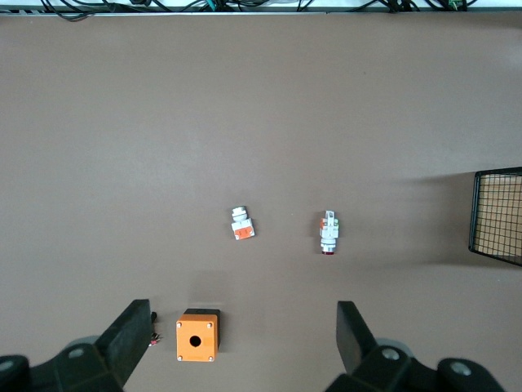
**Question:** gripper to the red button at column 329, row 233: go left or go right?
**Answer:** Right

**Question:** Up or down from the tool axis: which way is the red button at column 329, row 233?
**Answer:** Down

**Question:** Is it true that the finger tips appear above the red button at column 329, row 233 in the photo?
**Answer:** No

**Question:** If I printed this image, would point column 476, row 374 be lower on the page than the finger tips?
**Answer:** Yes

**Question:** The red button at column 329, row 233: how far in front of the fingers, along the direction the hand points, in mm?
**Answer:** Roughly 426 mm

